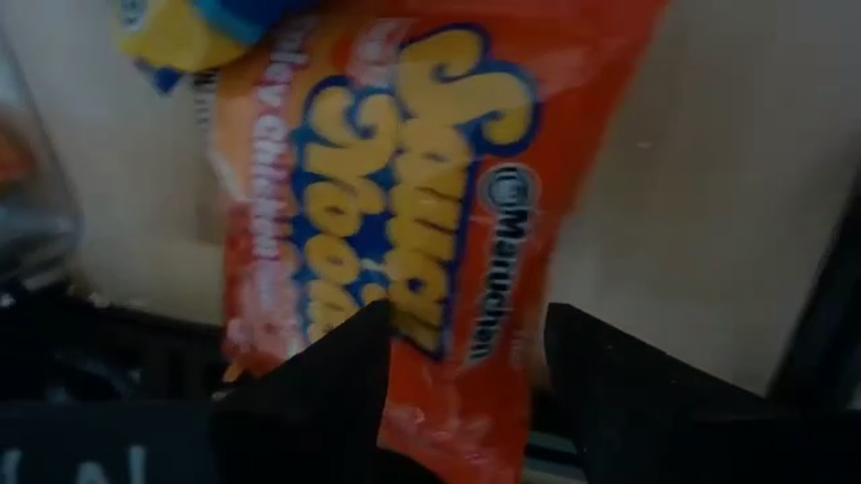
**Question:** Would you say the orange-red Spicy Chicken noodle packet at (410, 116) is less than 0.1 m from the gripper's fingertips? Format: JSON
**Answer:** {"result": true}

